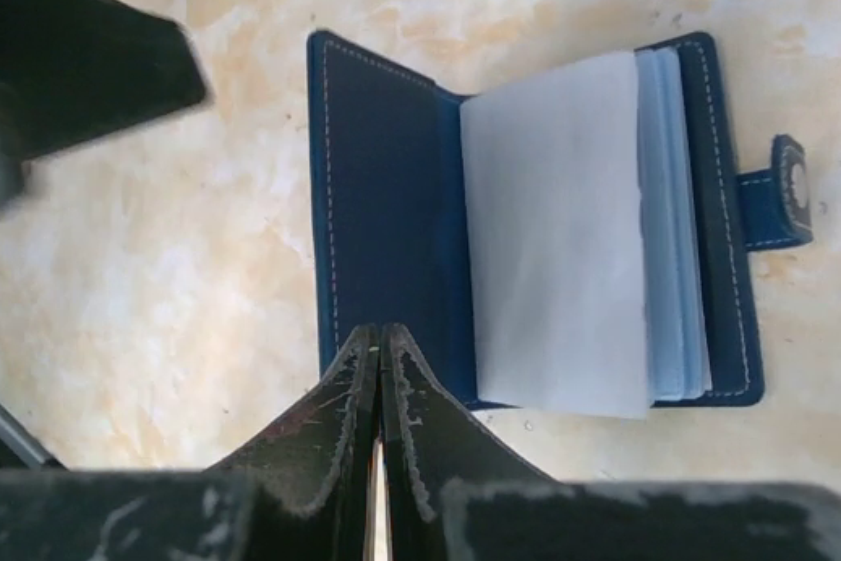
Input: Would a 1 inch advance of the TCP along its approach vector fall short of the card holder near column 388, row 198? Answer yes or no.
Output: Yes.
